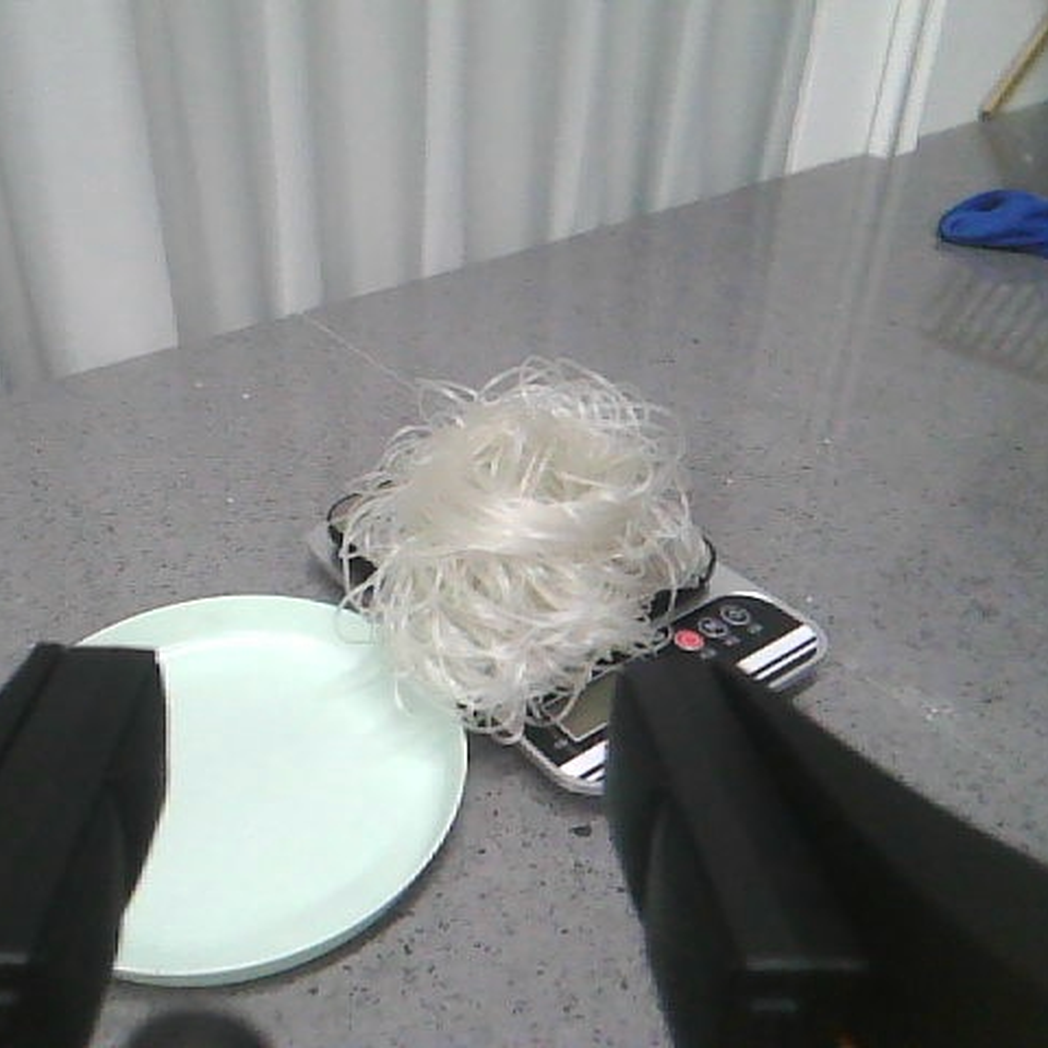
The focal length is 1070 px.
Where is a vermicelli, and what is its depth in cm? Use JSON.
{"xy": [529, 527], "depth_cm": 40.1}
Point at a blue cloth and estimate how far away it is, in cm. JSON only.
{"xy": [1020, 219], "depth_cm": 88.0}
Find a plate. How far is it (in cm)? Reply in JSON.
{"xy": [269, 811], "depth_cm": 39.4}
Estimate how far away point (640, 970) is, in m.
0.344
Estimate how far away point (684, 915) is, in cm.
8.5
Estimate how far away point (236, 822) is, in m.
0.389
